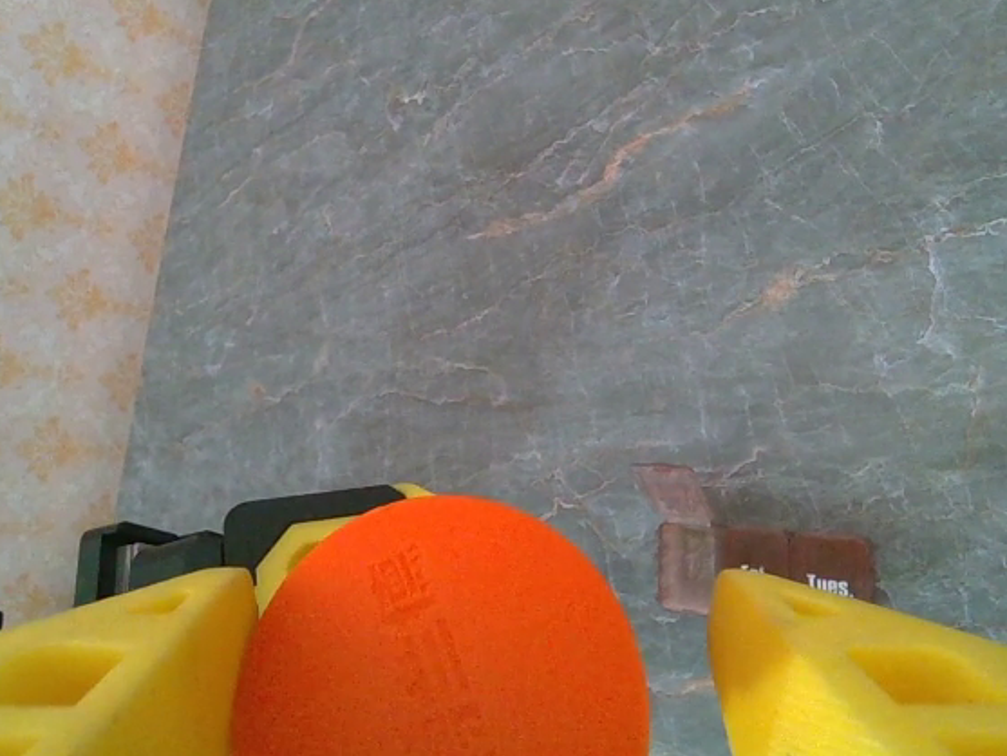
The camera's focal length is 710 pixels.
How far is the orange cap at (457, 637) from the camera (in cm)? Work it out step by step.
True size ≈ 4.3 cm
Opposite edges: (252, 637), (633, 637)
Size in pixels = 633 − 252 = 381 px
Depth = focal length × true size / size in pixels = 710 × 4.3 / 381 = 8.0 cm
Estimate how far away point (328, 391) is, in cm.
48.8
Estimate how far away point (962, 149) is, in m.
0.29
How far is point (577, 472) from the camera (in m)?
0.37
